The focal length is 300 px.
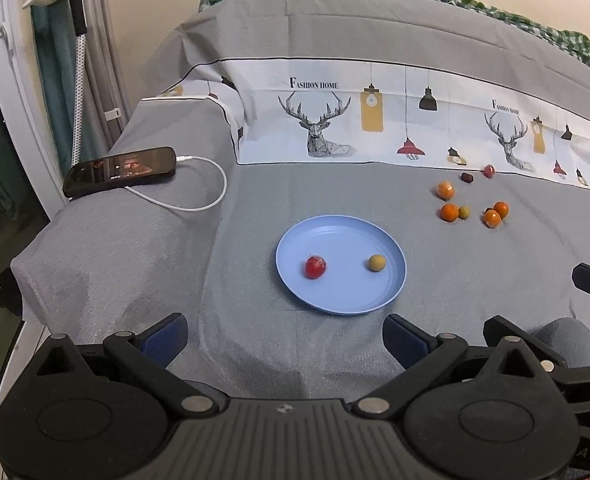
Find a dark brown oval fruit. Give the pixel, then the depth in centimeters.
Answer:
(467, 177), 64.8 centimeters

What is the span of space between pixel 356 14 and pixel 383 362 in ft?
2.63

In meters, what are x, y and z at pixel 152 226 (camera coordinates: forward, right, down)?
(0.320, -0.165, -0.016)

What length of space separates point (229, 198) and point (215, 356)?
322 millimetres

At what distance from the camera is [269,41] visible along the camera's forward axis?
652mm

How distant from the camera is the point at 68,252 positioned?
0.841ft

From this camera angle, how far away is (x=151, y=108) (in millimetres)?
521

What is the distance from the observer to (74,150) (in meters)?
0.60

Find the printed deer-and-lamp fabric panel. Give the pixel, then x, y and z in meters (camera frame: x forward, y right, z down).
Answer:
(336, 127), at (0.747, 0.111, -0.294)

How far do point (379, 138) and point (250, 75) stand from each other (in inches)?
14.68

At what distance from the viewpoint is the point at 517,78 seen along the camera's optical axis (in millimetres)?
649

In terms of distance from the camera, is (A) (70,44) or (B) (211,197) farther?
(A) (70,44)

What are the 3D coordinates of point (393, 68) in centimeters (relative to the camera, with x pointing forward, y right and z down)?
(68.3, 26.8, -46.2)

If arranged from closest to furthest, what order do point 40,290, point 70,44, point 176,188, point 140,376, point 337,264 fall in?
point 140,376 → point 40,290 → point 176,188 → point 337,264 → point 70,44

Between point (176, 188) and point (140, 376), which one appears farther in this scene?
point (176, 188)

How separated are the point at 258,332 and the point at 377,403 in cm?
33.9

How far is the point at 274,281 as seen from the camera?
17.45 inches

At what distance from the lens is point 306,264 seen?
0.44 m

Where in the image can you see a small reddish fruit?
(489, 171)

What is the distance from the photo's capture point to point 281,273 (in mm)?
429
